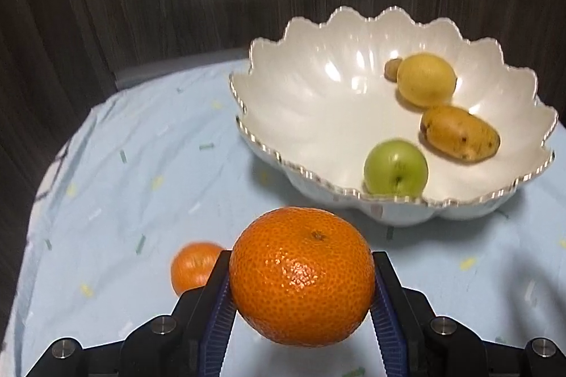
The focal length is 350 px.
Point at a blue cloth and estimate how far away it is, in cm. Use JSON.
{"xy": [125, 195], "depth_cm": 28.4}
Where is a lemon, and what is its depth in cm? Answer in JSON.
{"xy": [426, 81], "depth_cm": 30.8}
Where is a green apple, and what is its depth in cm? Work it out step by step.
Position in the image: (396, 167)
Endpoints: (364, 165), (428, 171)
Size in pixels = √((428 - 364)² + (171 - 165)²) = 64 px
True size ≈ 4.7 cm
Depth = focal length · true size / size in pixels = 350 · 4.7 / 64 = 25.7 cm
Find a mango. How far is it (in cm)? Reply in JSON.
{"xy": [460, 133], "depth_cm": 27.0}
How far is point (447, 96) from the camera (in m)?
0.317
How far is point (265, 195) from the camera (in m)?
0.283
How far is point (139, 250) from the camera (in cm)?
24.6
